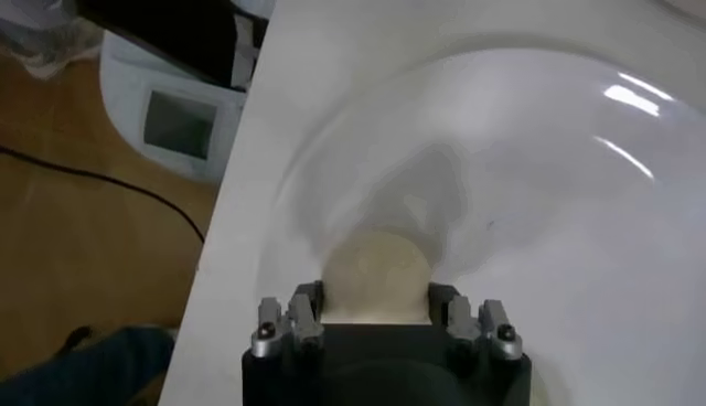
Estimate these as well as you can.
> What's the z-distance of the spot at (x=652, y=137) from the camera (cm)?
21.6 centimeters.
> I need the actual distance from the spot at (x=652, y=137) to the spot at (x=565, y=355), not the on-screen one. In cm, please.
14.5 centimeters.
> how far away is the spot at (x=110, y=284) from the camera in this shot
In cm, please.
106.0 centimeters.
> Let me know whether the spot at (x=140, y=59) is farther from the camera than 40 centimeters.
Yep.
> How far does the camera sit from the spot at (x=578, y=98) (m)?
0.220 meters.
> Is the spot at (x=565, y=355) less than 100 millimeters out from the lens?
Nope.
